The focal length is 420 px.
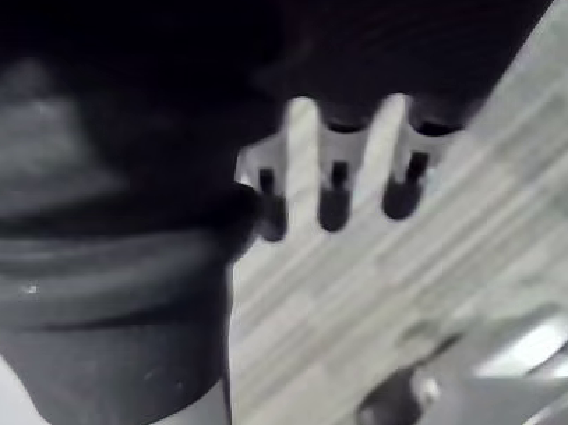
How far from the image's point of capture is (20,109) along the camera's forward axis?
0.049 metres

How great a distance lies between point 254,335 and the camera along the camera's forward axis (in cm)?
62.9

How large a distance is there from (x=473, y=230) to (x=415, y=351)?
17.7 centimetres

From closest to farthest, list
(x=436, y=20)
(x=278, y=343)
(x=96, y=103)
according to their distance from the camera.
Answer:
(x=96, y=103)
(x=436, y=20)
(x=278, y=343)

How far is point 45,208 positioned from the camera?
5.4 cm

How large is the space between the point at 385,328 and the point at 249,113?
0.550 meters

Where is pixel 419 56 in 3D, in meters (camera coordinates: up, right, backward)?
(0.030, 0.026, -0.086)

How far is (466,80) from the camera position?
9.7 centimetres

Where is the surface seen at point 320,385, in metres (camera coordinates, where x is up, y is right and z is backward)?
(-0.247, 0.052, -0.576)

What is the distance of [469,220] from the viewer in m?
0.549

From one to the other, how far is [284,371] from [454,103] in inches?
22.03

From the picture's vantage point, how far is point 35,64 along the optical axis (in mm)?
46

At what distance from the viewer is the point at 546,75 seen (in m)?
0.549

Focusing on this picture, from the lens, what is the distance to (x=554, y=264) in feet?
1.649

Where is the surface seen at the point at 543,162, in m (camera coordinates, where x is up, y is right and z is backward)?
(0.061, 0.322, -0.531)

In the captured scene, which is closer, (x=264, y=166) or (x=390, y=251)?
(x=264, y=166)

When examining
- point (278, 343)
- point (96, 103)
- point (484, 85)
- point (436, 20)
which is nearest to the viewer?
point (96, 103)

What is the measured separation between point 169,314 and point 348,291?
546mm

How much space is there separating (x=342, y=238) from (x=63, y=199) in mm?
566

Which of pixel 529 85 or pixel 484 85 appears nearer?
pixel 484 85

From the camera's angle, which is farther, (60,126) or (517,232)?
(517,232)

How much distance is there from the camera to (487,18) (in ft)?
0.263

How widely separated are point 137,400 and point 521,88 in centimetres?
61.8
